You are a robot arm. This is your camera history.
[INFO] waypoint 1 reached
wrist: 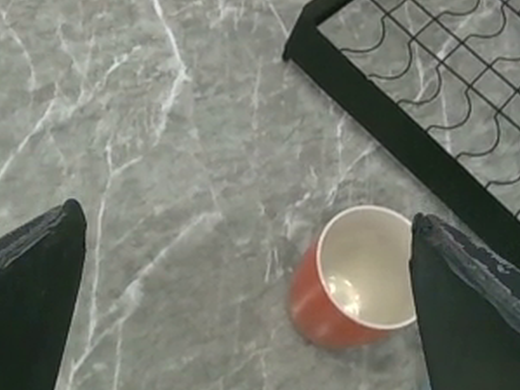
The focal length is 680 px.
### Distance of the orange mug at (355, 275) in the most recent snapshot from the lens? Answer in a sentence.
The distance between the lens and the orange mug at (355, 275) in the most recent snapshot is 20.7 inches.

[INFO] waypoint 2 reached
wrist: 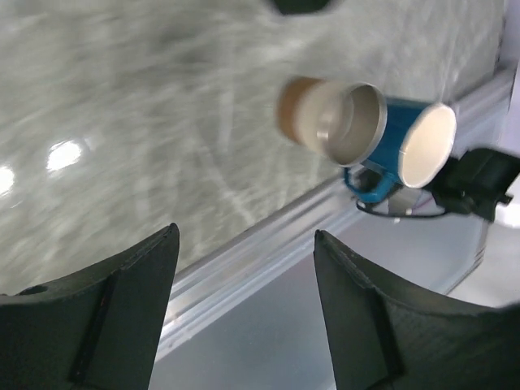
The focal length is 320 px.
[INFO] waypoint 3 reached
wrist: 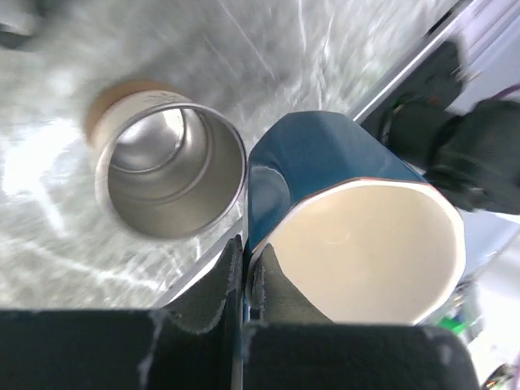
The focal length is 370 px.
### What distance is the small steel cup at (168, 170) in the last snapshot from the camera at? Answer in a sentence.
The small steel cup at (168, 170) in the last snapshot lies at roughly 10.5 inches from the camera.

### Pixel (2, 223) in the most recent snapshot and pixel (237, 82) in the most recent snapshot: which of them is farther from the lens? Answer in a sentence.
Of pixel (2, 223) in the most recent snapshot and pixel (237, 82) in the most recent snapshot, the one with the larger depth is pixel (237, 82) in the most recent snapshot.

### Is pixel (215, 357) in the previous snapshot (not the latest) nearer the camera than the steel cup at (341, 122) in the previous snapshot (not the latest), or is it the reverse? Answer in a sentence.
Comparing pixel (215, 357) in the previous snapshot (not the latest) with the steel cup at (341, 122) in the previous snapshot (not the latest), the nearer to the camera is the steel cup at (341, 122) in the previous snapshot (not the latest).

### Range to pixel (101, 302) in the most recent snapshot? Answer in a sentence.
The camera is separated from pixel (101, 302) in the most recent snapshot by 11.7 inches.

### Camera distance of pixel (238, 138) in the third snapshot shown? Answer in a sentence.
Pixel (238, 138) in the third snapshot shown lies at roughly 7.7 inches from the camera.

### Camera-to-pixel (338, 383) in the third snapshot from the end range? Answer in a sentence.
In camera coordinates, pixel (338, 383) in the third snapshot from the end has a depth of 19.9 inches.

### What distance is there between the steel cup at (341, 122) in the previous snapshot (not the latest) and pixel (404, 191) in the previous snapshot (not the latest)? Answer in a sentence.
The steel cup at (341, 122) in the previous snapshot (not the latest) and pixel (404, 191) in the previous snapshot (not the latest) sit about 10.7 inches from each other.

